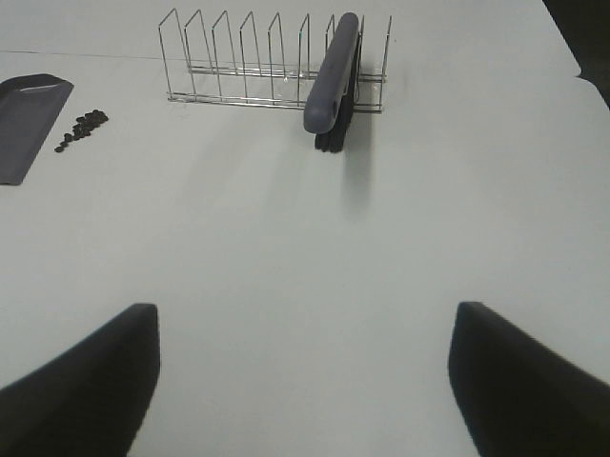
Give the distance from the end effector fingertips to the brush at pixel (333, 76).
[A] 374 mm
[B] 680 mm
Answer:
A
